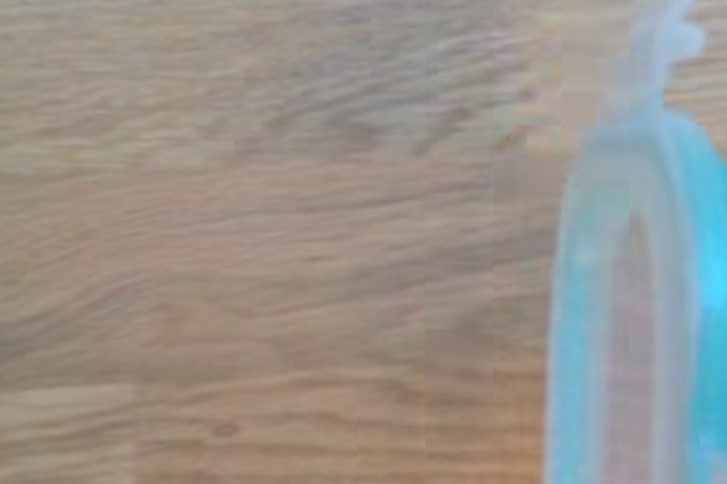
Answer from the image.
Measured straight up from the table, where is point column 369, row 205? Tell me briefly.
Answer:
Its height is 0.0 cm.
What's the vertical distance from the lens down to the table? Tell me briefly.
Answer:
It's 31.3 cm up.
